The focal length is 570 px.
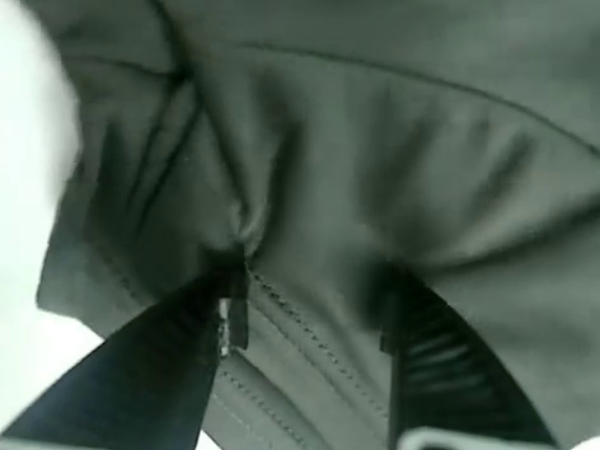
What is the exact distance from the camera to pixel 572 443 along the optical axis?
141mm

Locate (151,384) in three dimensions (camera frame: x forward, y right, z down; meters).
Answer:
(0.094, -0.024, 0.026)

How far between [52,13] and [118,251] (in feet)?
0.17

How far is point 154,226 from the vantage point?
0.401 ft

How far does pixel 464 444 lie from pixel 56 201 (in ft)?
0.29

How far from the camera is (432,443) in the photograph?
0.08 meters

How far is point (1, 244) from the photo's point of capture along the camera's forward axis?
0.402 feet

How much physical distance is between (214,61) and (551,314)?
0.09 metres

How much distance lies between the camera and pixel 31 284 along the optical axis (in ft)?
0.42

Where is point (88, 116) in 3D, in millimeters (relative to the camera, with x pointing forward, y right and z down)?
(109, -41, -21)

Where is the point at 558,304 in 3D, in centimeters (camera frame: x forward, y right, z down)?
(12.3, 5.4, 1.6)

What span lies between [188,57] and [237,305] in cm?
5.2

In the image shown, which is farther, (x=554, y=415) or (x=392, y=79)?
(x=554, y=415)

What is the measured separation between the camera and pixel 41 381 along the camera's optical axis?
0.462 feet

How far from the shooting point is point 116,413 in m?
0.09

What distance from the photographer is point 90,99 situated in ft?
0.35

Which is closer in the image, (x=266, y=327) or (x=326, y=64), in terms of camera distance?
(x=326, y=64)

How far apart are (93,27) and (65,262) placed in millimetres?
52

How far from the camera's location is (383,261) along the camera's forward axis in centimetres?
12.3

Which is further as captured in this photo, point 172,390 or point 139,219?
point 139,219

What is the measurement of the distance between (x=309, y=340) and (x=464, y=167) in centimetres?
5.2
